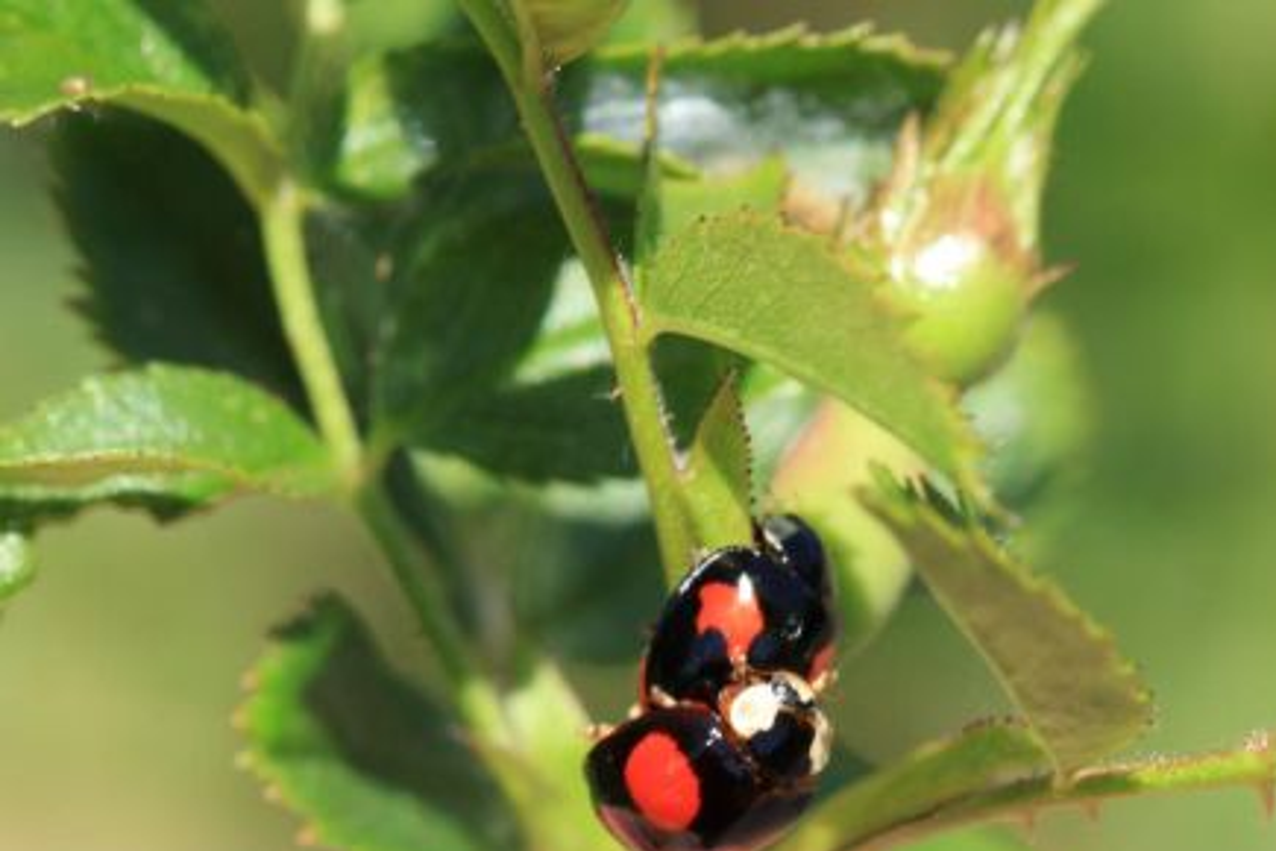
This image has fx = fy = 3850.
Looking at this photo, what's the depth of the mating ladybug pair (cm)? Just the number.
10.4

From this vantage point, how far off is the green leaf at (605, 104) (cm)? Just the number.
11.3

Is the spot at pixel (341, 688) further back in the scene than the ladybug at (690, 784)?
Yes

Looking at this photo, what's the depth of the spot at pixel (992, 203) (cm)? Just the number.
10.9

